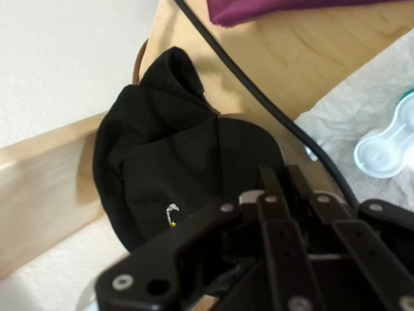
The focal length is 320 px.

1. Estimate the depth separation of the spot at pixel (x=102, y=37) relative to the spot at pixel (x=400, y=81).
606 mm
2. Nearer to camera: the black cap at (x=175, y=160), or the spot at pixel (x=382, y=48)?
The spot at pixel (x=382, y=48)
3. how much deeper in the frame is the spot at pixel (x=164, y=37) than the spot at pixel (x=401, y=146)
103 mm
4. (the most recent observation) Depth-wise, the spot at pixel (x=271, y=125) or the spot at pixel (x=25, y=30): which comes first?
The spot at pixel (x=271, y=125)
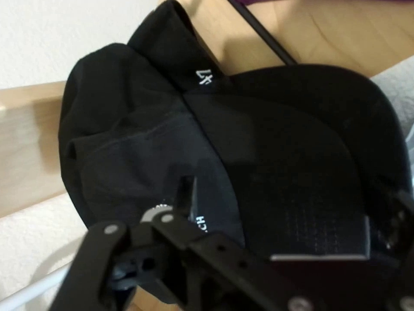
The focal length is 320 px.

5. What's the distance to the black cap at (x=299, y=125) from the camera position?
174 mm
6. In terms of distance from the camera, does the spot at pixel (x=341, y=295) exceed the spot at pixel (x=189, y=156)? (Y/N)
N
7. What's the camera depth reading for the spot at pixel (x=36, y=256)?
429 mm
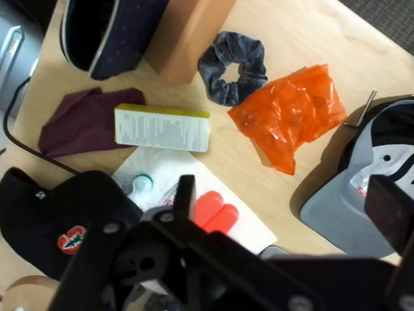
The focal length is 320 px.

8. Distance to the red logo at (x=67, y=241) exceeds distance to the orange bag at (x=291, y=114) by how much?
85 mm
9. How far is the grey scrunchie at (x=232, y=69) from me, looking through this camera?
436 mm
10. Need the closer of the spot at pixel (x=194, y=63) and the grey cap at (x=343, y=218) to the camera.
The spot at pixel (x=194, y=63)
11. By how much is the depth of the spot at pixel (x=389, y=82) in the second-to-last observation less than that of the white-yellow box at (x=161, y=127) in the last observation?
280 mm
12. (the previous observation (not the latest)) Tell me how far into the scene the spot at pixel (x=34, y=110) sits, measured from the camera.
267 mm
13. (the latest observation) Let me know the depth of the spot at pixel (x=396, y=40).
1093 mm
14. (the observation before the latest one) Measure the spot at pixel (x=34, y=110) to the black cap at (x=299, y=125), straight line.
215 mm
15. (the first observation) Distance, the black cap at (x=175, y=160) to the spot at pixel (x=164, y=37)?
133 mm
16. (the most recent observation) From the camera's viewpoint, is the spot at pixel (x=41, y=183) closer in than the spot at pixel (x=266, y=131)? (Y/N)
N
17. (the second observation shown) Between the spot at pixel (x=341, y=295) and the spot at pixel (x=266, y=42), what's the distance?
167 mm
